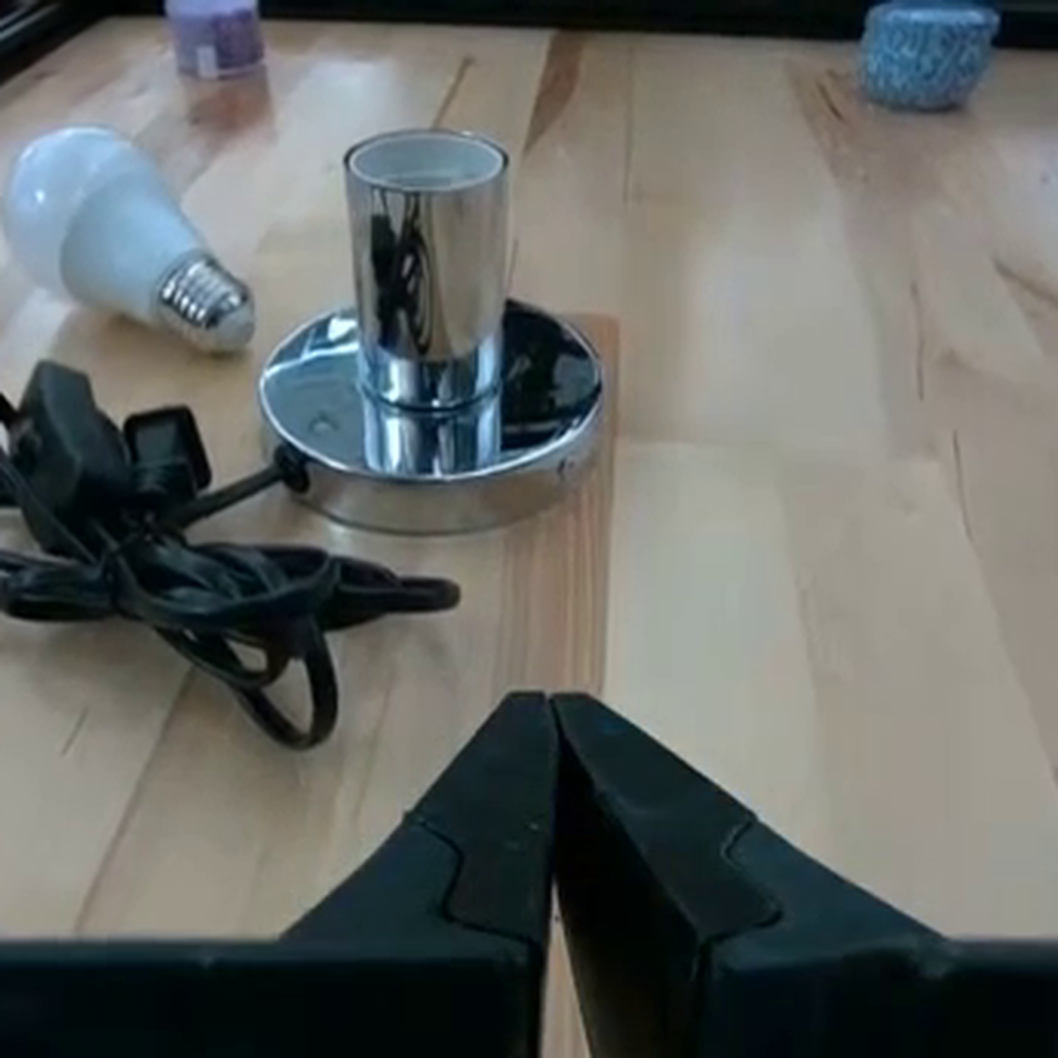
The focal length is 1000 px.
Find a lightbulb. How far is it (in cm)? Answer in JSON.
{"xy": [99, 231], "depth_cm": 29.9}
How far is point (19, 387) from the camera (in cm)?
30.6
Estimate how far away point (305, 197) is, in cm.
41.1
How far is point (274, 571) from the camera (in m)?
0.200
